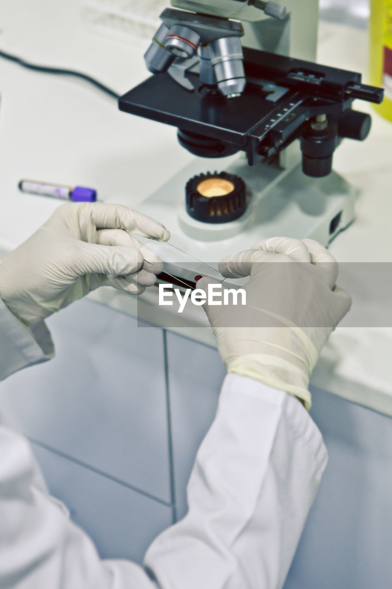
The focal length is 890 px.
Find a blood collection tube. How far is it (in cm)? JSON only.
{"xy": [59, 191], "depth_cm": 92.8}
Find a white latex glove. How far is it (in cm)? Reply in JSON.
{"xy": [279, 313], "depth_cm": 72.8}
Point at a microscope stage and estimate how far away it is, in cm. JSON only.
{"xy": [203, 107], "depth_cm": 81.5}
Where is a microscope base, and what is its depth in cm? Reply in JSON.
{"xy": [262, 214], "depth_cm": 85.3}
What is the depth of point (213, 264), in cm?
80.5
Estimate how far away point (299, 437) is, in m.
0.708
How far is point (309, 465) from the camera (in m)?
0.720
